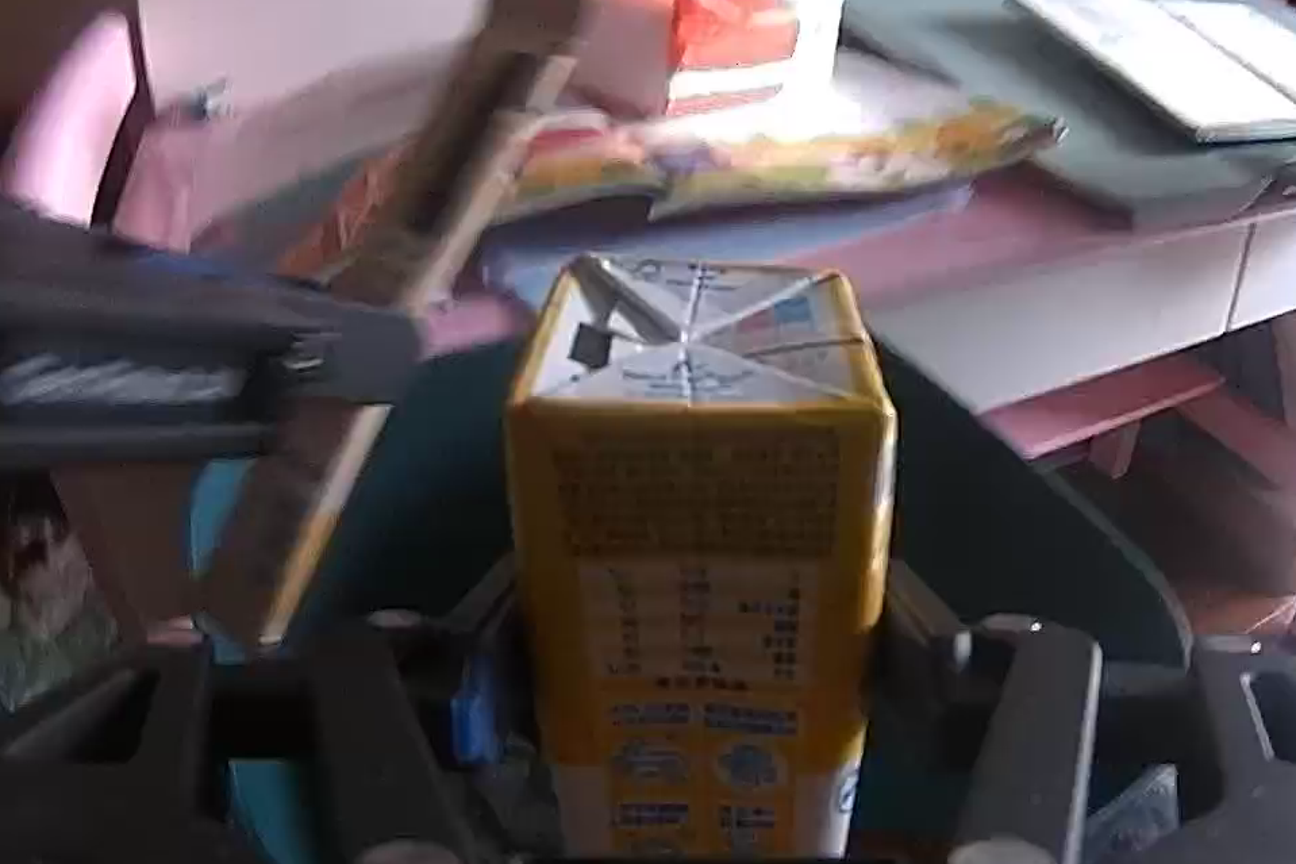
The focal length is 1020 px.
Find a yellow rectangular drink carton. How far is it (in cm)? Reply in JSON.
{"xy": [699, 533], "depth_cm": 10.0}
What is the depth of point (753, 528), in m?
0.100
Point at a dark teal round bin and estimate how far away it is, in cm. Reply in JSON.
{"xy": [1057, 546], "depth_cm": 27.4}
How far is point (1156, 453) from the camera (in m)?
1.351
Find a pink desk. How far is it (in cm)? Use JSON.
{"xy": [1003, 235], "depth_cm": 41.7}
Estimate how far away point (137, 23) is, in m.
0.543
